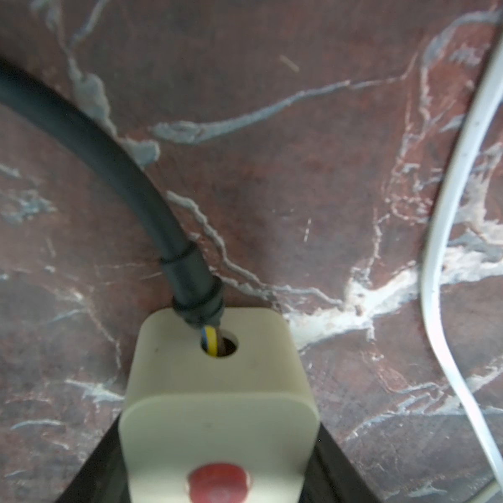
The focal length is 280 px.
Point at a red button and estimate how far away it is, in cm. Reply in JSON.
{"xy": [216, 481], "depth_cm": 6.9}
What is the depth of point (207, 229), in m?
0.08
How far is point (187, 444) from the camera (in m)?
0.07
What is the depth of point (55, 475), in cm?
11.2
